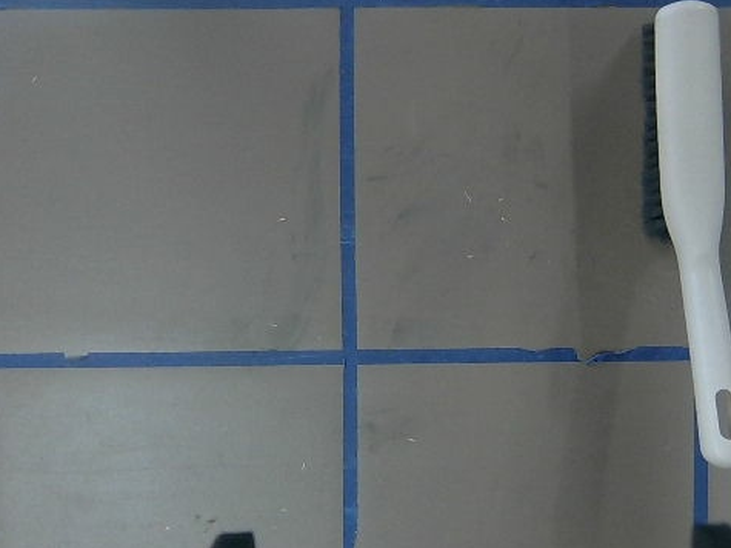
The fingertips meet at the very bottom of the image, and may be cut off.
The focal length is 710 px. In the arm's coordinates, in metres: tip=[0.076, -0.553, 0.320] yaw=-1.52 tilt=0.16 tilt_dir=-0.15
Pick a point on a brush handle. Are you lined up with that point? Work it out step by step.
Brush handle: pixel (687, 30)
Spot straight below the gripper: (424, 398)
Gap right in the picture ≈ 0.158 m
Gap up in the picture ≈ 0.220 m
Picture right, in the arm's axes = (cos(yaw), sin(yaw)) = (cos(-1.52), sin(-1.52)) = (0.051, -0.999)
Picture up, in the arm's axes = (-sin(yaw), cos(yaw)) = (0.999, 0.051)
Move = gap right × picture right + gap up × picture up = 0.158 × (0.051, -0.999) + 0.220 × (0.999, 0.051) = (0.228, -0.147) m
Target = tip + move = (0.076, -0.553) + (0.228, -0.147) = (0.304, -0.700) m
Length of the move = √(0.228² + (-0.147)²) = 0.271 m
Lined up (within 0.02 m)? 0.271 ≥ 0.02, so no
